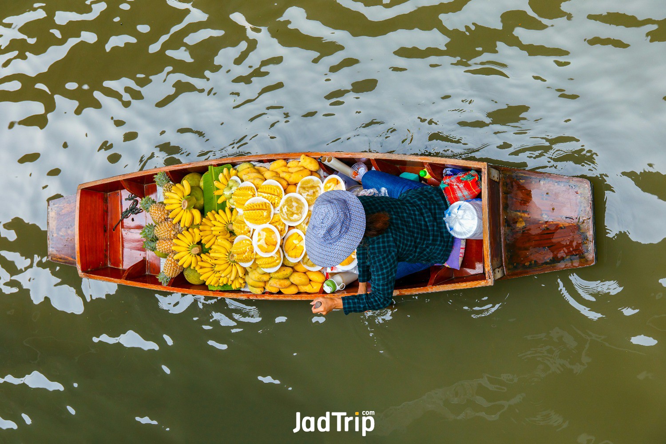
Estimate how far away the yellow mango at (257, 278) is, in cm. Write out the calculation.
Edge pixels: (245, 278), (270, 278)
Actual size: about 24.3 cm
Size in the image = 270 - 245 = 25 px
Focal length: about 410 px
Depth = focal length * actual size / size in the image = 410 * 24.3 / 25 = 398.5 cm
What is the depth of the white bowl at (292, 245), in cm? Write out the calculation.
Edge pixels: (293, 228), (294, 263)
Actual size: about 32.0 cm
Size in the image = sqrt((294 - 293)^2 + (263 - 228)^2) = 35 px
Depth = focal length * actual size / size in the image = 410 * 32.0 / 35 = 374.9 cm
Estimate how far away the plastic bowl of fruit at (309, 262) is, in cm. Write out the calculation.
Edge pixels: (303, 255), (320, 270)
Actual size: about 20.9 cm
Size in the image = sqrt((320 - 303)^2 + (270 - 255)^2) = 23 px
Depth = focal length * actual size / size in the image = 410 * 20.9 / 23 = 372.6 cm
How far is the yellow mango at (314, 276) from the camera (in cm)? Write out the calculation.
Edge pixels: (305, 274), (325, 277)
Actual size: about 18.8 cm
Size in the image = sqrt((325 - 305)^2 + (277 - 274)^2) = 20 px
Depth = focal length * actual size / size in the image = 410 * 18.8 / 20 = 385.4 cm
